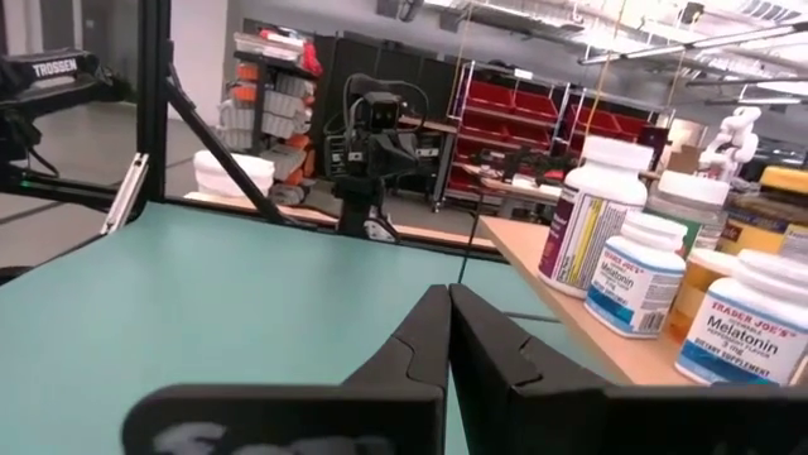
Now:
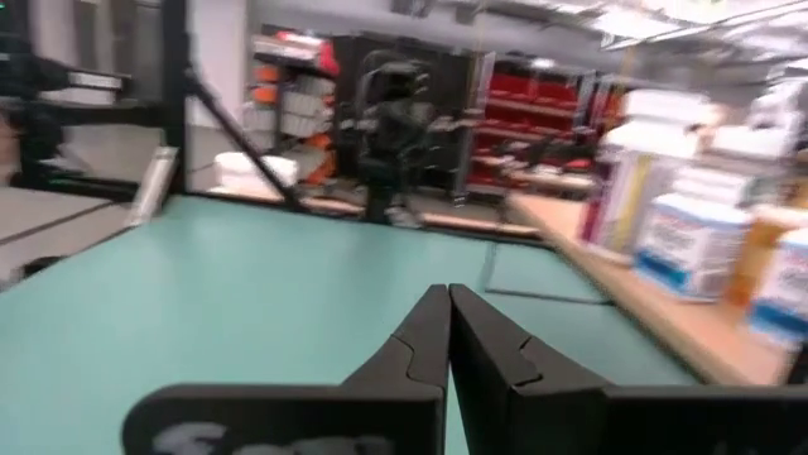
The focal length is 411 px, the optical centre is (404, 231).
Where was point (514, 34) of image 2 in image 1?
[497, 43]
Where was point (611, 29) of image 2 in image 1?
[591, 43]
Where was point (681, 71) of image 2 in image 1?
[654, 87]
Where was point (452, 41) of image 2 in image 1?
[436, 46]
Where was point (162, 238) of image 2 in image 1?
[134, 246]
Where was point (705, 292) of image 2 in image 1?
[642, 329]
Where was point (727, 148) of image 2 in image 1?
[674, 193]
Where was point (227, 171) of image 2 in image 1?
[203, 169]
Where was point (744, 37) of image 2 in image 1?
[714, 58]
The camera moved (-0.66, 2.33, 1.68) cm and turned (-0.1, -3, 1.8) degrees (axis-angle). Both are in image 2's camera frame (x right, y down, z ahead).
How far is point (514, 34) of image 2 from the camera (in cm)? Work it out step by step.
Same point in image 1: (497, 43)
Lens distortion: small
Corrected for the turn = (497, 43) rotated by (0.1, 3, -1.8) degrees = (514, 36)
Disparity in y = 36 − 34 = 2 px, too small to triangulate
Depth by eye ≈ 446.8 cm
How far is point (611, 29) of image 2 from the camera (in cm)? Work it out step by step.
Same point in image 1: (591, 43)
Lens distortion: small
Corrected for the turn = (591, 43) rotated by (0.1, 3, -1.8) degrees = (612, 31)
Disparity in y = 31 − 29 = 2 px, too small to triangulate
Depth by eye ≈ 436.6 cm
